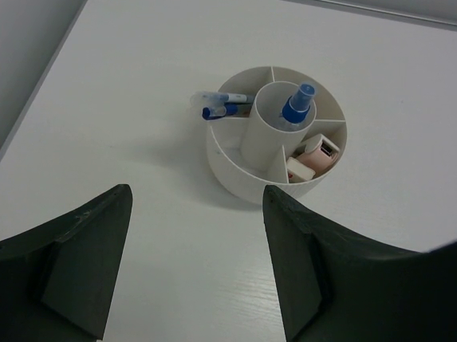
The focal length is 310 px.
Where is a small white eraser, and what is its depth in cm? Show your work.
Position in the image: (298, 172)
Edge pixels: (286, 167), (308, 180)
Span in pixels = sqrt((308 - 286)^2 + (180 - 167)^2) = 26 px
True span: about 2.5 cm
Depth = focal length * true span / span in pixels = 310 * 2.5 / 26 = 29.8 cm
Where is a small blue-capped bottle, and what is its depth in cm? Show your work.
Position in the image: (295, 110)
Edge pixels: (286, 131), (309, 82)
Span in pixels = sqrt((309 - 286)^2 + (131 - 82)^2) = 54 px
True span: about 5.2 cm
Depth = focal length * true span / span in pixels = 310 * 5.2 / 54 = 29.9 cm
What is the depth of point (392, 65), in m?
0.496
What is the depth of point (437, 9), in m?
0.590
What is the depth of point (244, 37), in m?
0.505
